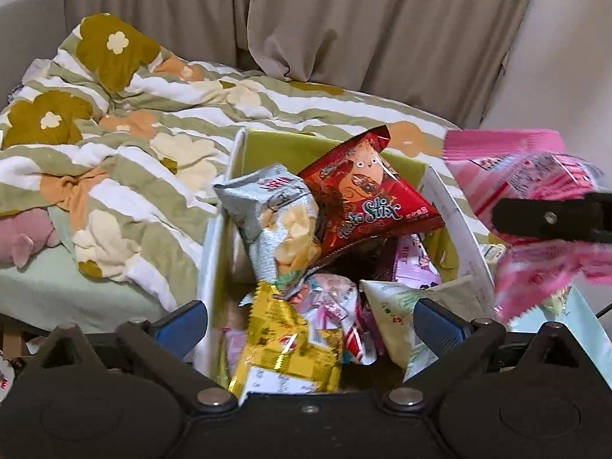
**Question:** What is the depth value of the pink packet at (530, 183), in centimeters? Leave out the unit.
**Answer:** 13.9

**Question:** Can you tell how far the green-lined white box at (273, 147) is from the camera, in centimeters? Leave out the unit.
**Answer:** 36.1

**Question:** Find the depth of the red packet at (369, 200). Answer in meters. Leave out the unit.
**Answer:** 0.267

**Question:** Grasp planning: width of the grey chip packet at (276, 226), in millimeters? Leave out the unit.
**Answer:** 67

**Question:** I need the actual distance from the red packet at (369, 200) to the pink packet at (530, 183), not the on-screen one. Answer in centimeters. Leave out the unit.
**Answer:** 14.4

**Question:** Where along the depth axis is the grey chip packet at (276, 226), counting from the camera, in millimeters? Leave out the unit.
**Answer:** 245

